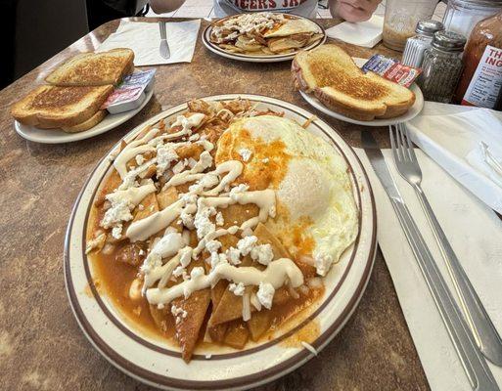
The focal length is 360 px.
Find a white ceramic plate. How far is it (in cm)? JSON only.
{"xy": [80, 135], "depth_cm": 45.2}
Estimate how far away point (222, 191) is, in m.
0.343
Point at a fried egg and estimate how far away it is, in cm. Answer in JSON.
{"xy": [296, 186], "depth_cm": 33.9}
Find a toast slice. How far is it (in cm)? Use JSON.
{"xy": [348, 85], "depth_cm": 49.4}
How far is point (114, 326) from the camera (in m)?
0.276
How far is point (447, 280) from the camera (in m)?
0.311
